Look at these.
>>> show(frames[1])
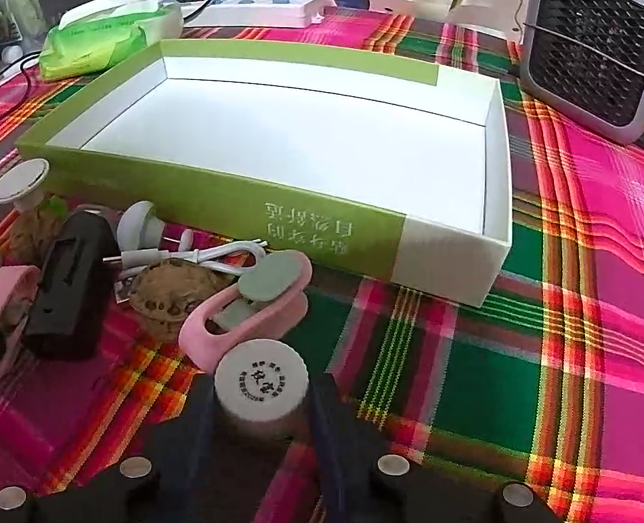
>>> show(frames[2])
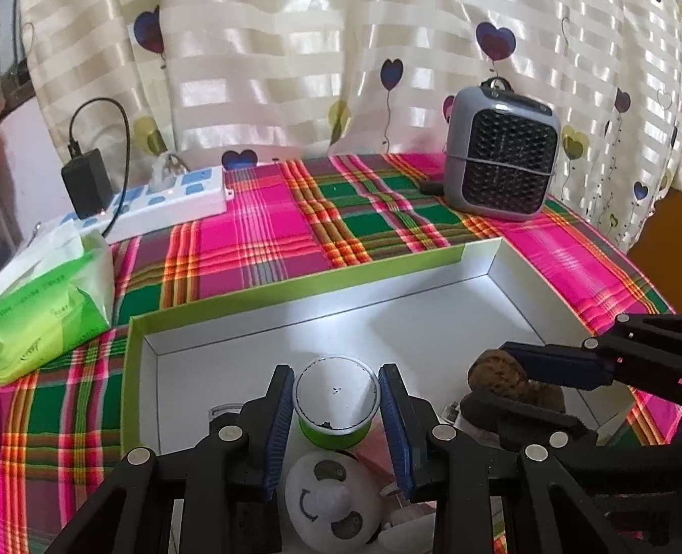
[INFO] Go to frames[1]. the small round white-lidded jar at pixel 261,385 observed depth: 0.112 m
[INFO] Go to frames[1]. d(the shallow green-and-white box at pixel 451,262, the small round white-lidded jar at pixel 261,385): 0.077 m
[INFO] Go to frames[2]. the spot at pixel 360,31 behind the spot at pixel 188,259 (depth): 0.048 m
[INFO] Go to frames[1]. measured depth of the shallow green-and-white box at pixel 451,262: 0.142 m
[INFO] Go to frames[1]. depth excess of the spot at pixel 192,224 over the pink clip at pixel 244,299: 0.045 m
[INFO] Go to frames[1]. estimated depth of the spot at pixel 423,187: 0.202 m
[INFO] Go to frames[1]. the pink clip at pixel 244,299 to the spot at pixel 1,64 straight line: 0.593 m
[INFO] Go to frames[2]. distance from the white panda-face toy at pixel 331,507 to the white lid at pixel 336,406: 0.040 m
